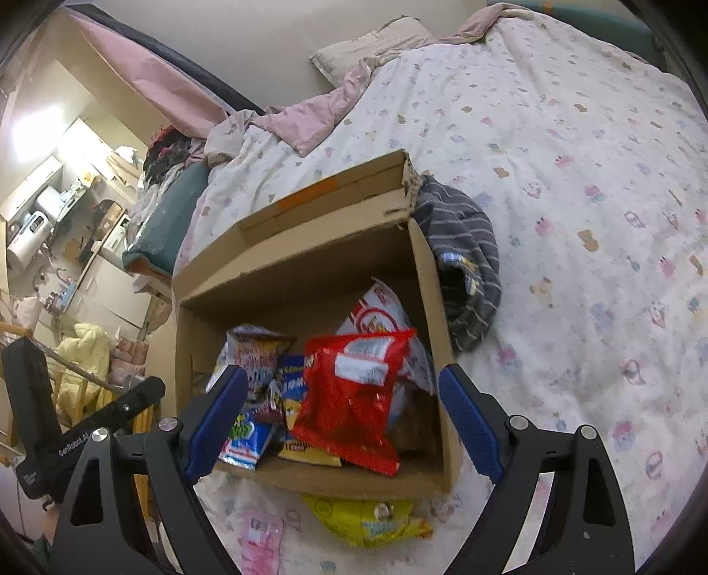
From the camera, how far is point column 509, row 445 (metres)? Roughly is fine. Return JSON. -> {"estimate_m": 0.06}
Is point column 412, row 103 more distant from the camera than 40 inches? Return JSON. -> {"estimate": false}
